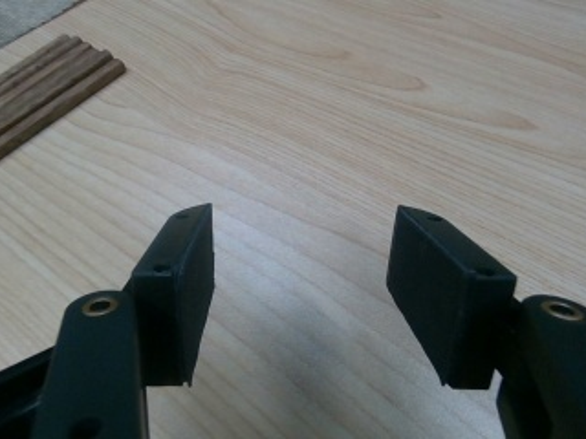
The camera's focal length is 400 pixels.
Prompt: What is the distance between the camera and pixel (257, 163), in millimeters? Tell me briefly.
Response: Looks like 165mm.

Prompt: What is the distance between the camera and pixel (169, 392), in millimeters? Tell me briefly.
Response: Looks like 114mm.

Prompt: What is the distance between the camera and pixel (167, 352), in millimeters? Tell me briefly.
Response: Looks like 73mm.

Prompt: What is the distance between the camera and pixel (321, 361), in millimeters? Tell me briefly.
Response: Looks like 122mm.

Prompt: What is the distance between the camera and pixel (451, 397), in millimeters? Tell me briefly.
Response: Looks like 118mm.

